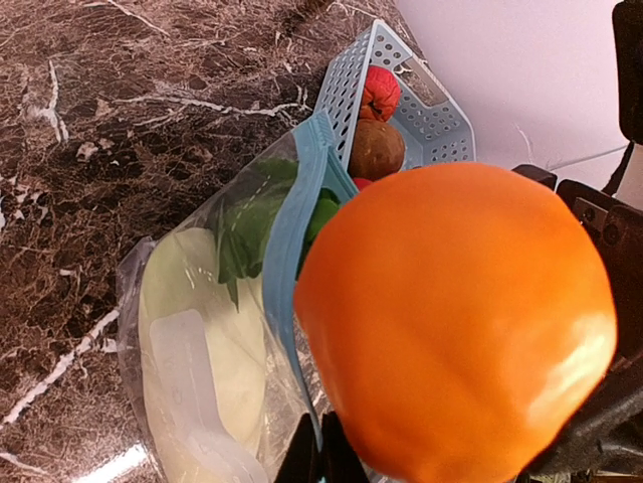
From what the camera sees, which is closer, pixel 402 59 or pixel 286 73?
pixel 286 73

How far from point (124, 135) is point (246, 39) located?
0.557 ft

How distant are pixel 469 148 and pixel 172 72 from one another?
1.196 ft

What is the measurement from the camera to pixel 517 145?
23.19 inches

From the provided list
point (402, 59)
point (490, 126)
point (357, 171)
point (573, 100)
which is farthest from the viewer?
point (490, 126)

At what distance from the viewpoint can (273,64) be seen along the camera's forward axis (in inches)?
12.55

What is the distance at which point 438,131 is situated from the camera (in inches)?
17.57

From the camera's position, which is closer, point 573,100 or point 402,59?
point 402,59

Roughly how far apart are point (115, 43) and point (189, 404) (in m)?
0.28

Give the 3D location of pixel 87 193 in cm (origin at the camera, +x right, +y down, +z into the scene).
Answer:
(-14.7, -3.2, 19.1)

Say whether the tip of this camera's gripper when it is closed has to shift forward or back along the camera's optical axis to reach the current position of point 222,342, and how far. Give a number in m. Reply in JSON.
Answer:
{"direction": "forward", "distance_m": 0.136}

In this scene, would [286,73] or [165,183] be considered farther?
[286,73]

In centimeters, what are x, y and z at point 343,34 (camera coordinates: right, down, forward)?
(4.2, -28.5, 41.4)

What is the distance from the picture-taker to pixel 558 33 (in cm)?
44.2

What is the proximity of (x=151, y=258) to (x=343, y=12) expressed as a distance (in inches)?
17.31

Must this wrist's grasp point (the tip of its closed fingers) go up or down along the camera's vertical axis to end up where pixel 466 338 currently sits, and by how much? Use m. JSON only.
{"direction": "up", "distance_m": 0.038}

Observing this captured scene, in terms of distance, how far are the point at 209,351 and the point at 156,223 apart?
0.310ft

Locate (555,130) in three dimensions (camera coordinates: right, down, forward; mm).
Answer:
(464, -215, 524)

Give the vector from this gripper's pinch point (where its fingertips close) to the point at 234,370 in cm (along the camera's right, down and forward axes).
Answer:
(-5.8, 3.7, 13.7)

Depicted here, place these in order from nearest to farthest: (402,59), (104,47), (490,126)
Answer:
(104,47)
(402,59)
(490,126)

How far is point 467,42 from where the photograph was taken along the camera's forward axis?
1.867ft

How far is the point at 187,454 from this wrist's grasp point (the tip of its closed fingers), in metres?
0.16

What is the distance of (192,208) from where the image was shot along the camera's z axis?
0.785 feet

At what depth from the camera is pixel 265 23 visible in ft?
1.06

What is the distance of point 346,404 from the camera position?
0.07 meters

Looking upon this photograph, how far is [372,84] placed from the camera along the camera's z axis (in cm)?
33.6

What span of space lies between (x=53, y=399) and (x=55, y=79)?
0.21 metres
